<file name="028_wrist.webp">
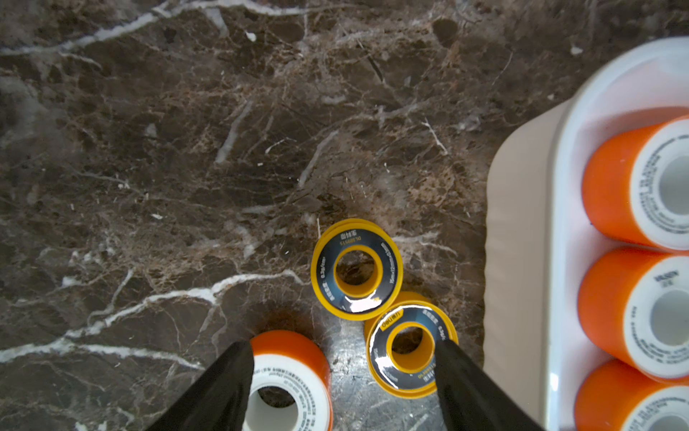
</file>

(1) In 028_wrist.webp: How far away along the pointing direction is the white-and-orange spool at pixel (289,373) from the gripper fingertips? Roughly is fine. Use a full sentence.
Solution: The axial distance from the jaws to the white-and-orange spool at pixel (289,373) is 0.02 m.
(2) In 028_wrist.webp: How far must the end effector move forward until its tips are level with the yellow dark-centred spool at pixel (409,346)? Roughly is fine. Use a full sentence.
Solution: Moving straight along its axis, the tool tip reaches the level of the yellow dark-centred spool at pixel (409,346) after 0.05 m.
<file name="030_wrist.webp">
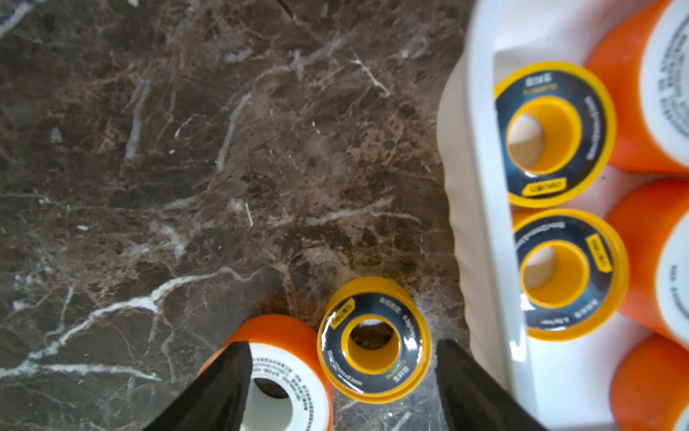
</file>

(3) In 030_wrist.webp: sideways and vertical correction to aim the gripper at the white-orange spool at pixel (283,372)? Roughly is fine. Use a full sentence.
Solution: The alignment correction needed for the white-orange spool at pixel (283,372) in the gripper's frame is 0.03 m left and 0.03 m down.
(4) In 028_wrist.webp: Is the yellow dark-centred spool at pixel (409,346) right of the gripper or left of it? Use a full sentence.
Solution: The lateral correction needed for the yellow dark-centred spool at pixel (409,346) is to the right.
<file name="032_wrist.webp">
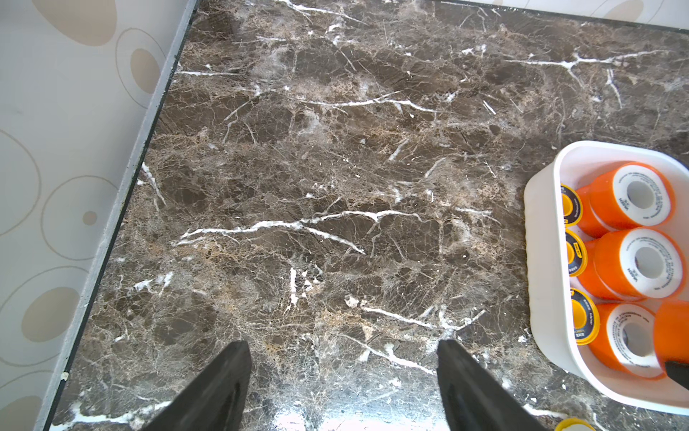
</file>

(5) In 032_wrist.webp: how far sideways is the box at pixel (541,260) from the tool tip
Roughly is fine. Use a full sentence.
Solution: The arm's lateral step to align the jaws with the box at pixel (541,260) is 0.23 m right.
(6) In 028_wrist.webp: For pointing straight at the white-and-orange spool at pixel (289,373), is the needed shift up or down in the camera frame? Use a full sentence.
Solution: In the wrist camera image, pointing straight at the white-and-orange spool at pixel (289,373) requires the gripper to move down.
